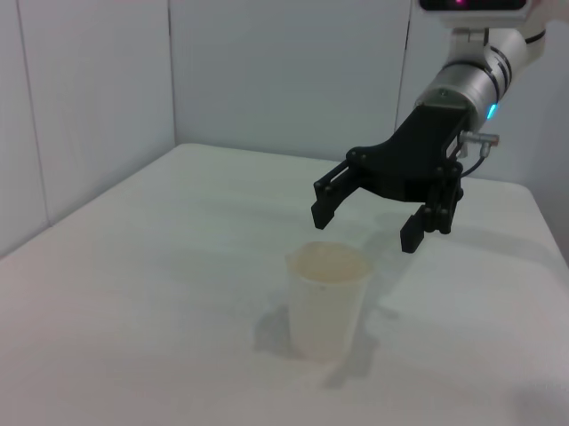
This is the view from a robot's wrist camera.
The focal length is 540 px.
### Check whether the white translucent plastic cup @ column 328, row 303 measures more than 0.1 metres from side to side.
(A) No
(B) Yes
A

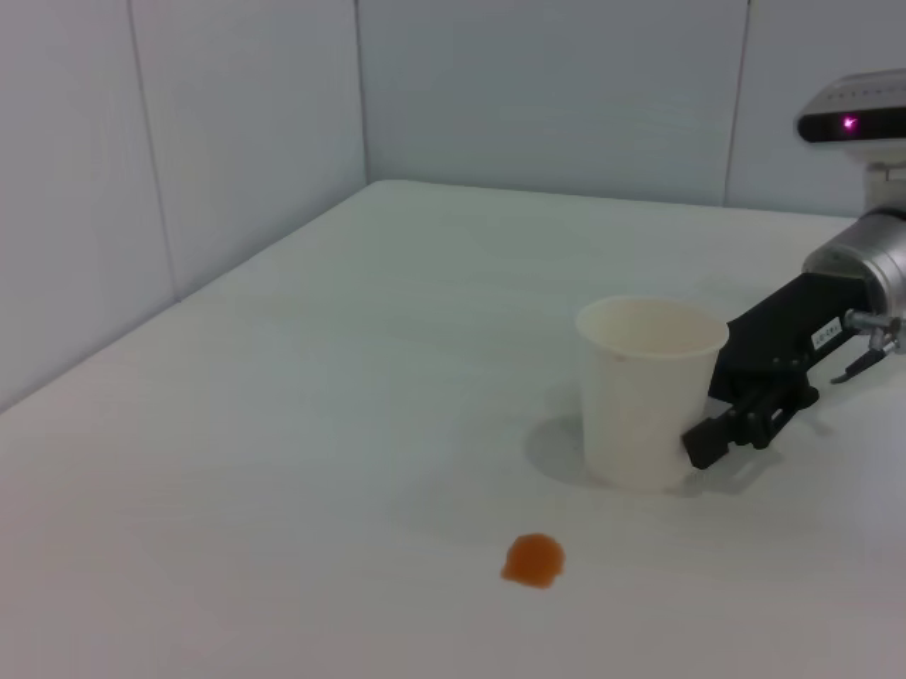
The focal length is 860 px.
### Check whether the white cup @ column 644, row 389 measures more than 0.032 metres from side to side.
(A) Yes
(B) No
A

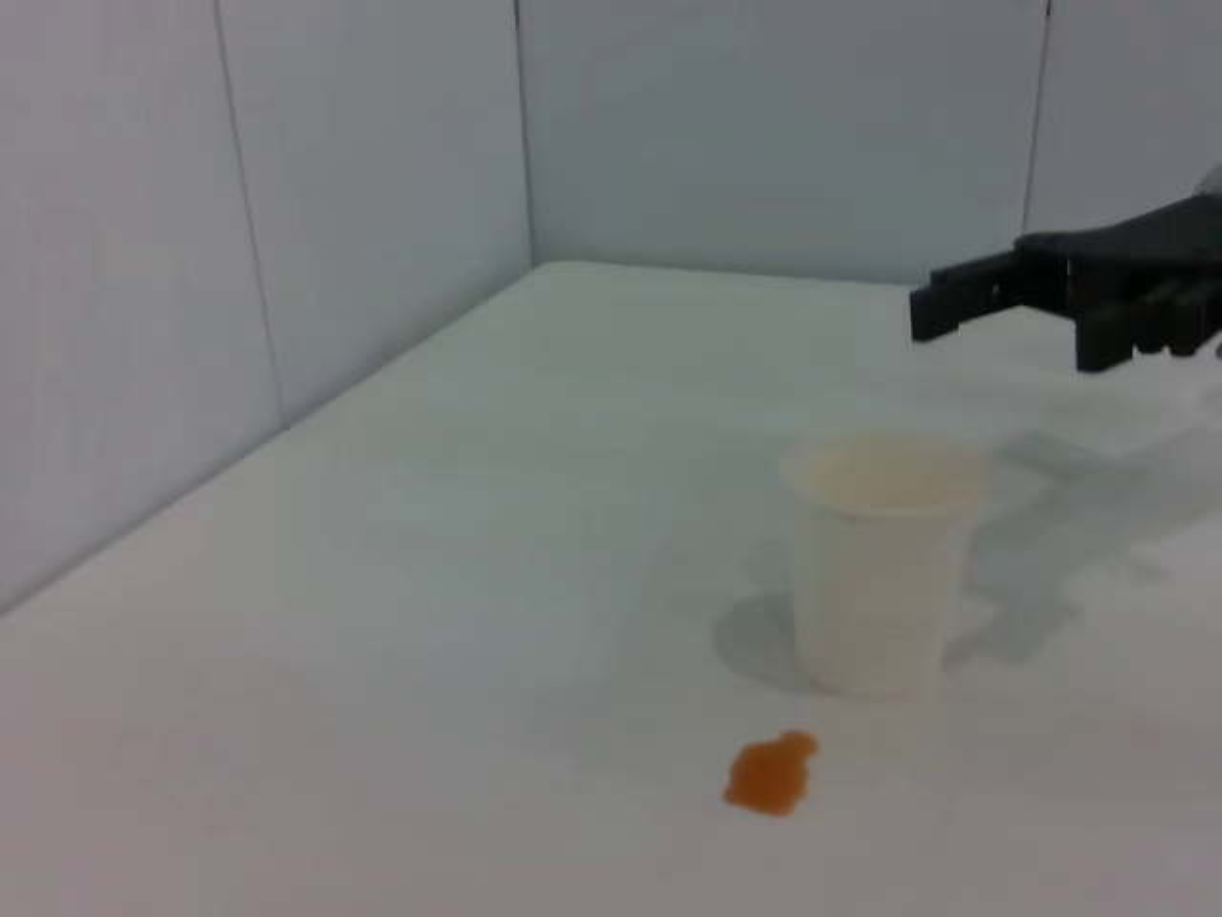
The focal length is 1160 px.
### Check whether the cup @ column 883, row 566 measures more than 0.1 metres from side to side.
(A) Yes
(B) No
B

